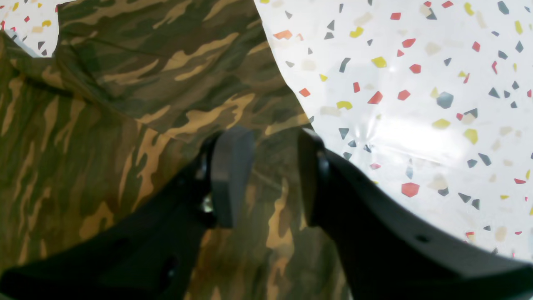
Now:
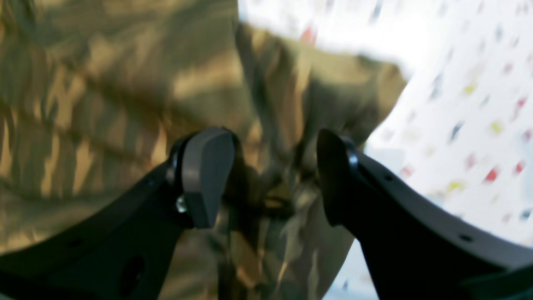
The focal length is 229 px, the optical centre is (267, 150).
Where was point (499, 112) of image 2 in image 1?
out of view
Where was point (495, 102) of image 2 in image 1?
out of view
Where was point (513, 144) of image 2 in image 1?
out of view
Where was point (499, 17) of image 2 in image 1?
out of view
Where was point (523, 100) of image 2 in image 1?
out of view
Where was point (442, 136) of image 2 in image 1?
out of view
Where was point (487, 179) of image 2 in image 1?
out of view
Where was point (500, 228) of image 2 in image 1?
out of view
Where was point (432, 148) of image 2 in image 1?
out of view
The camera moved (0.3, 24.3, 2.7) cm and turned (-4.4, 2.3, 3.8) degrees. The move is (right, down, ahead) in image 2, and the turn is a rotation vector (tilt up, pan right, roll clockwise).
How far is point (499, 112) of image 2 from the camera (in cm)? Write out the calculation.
Match in image 1: out of view, so can't triangulate
Depth ~ 15.8 cm
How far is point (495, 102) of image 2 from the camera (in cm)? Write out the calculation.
Match in image 1: out of view, so can't triangulate
Depth ~ 15.8 cm
